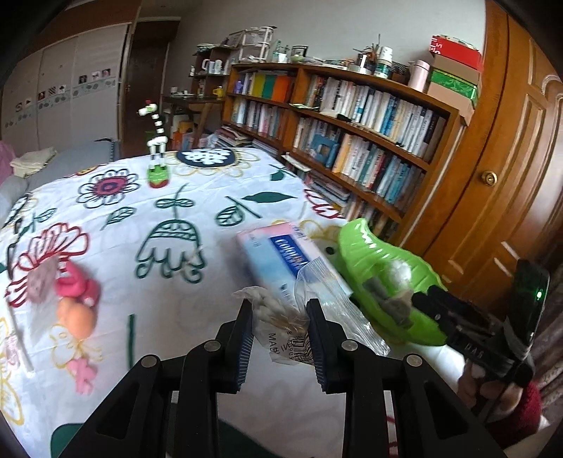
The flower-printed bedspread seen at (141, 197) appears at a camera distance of thirty-two centimetres.
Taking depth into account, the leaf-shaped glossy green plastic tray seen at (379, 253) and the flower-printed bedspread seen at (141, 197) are forty-three centimetres apart.
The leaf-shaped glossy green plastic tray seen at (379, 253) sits thirty-five centimetres from the camera.
